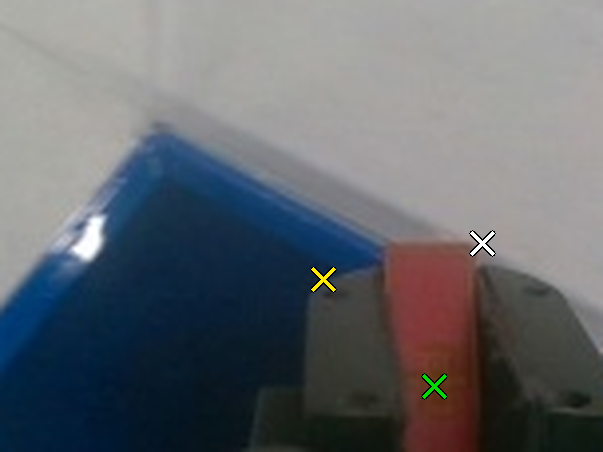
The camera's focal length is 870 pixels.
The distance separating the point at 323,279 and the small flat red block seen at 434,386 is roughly 7.3 cm.
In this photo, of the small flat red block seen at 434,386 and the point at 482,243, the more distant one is the point at 482,243.
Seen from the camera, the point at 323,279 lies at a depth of 16.8 cm.
